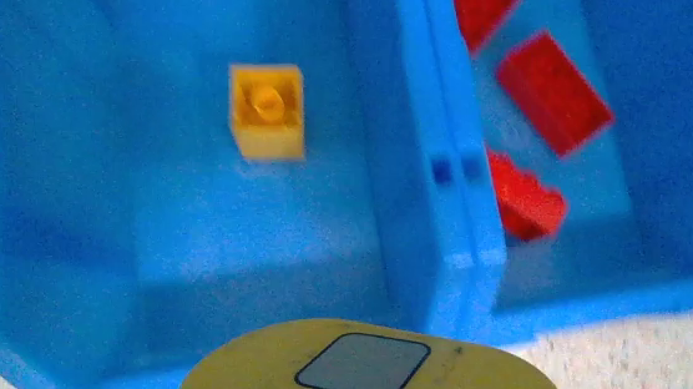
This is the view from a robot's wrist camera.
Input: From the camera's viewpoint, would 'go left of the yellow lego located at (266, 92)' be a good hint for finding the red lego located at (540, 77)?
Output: no
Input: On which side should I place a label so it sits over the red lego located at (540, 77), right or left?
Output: right
